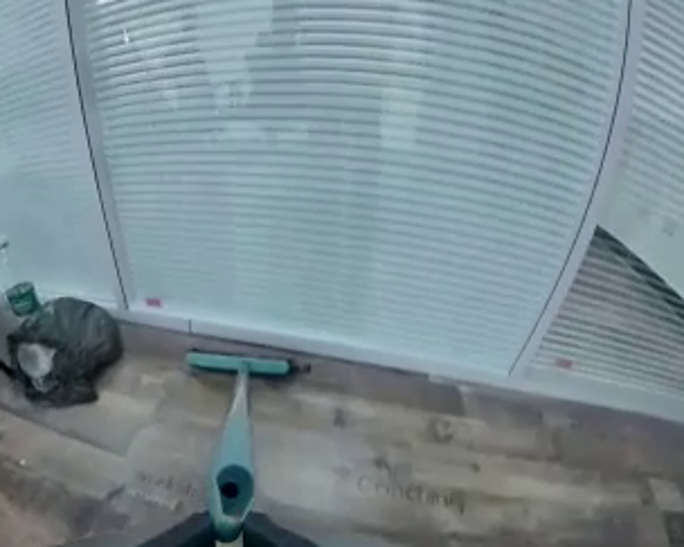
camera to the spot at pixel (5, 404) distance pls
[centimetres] Approx. 53.0 centimetres.
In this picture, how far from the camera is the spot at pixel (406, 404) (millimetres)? Approx. 810 millimetres.
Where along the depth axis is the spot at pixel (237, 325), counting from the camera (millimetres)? Approx. 896 millimetres.
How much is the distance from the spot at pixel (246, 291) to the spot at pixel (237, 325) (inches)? Approx. 4.3 inches.
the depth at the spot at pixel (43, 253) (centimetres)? Approx. 81.9 centimetres.
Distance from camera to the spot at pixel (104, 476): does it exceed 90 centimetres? No.
